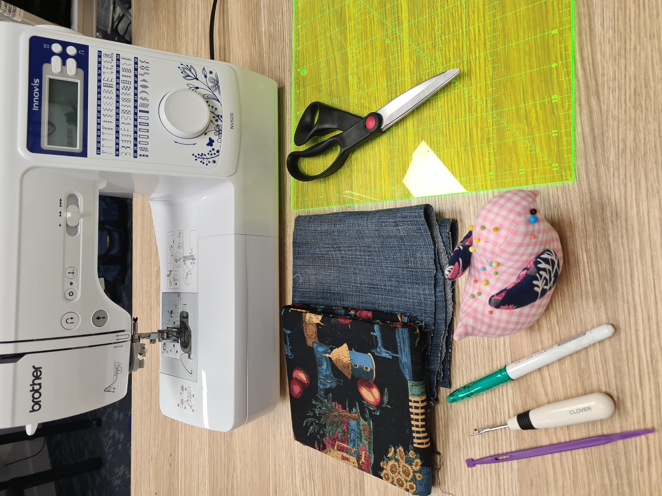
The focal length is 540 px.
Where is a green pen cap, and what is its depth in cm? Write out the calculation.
Position in the image: (479, 385)
Edge pixels: (446, 400), (507, 374)
Size in pixels = √((507 - 446)² + (400 - 374)²) = 66 px
Physical size ≈ 4.7 cm
Distance = focal length × physical size / size in pixels = 540 × 4.7 / 66 = 38.5 cm
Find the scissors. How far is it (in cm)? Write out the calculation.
Position in the image: (354, 126)
Edge pixels: (286, 161), (459, 73)
Size in pixels = √((459 - 286)² + (161 - 73)²) = 194 px
Physical size ≈ 16.2 cm
Distance = focal length × physical size / size in pixels = 540 × 16.2 / 194 = 45.1 cm
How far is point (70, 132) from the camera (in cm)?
41.6
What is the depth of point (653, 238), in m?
0.32
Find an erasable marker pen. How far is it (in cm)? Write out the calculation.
Position in the image: (531, 362)
Edge pixels: (446, 399), (613, 326)
Size in pixels = √((613 - 446)² + (399 - 326)²) = 182 px
Physical size ≈ 12.1 cm
Distance = focal length × physical size / size in pixels = 540 × 12.1 / 182 = 35.9 cm
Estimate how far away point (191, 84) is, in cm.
45.7
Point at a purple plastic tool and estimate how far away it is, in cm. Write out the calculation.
Position in the image: (557, 447)
Edge pixels: (467, 464), (654, 430)
Size in pixels = √((654 - 467)² + (464 - 430)²) = 190 px
Physical size ≈ 12.5 cm
Distance = focal length × physical size / size in pixels = 540 × 12.5 / 190 = 35.5 cm
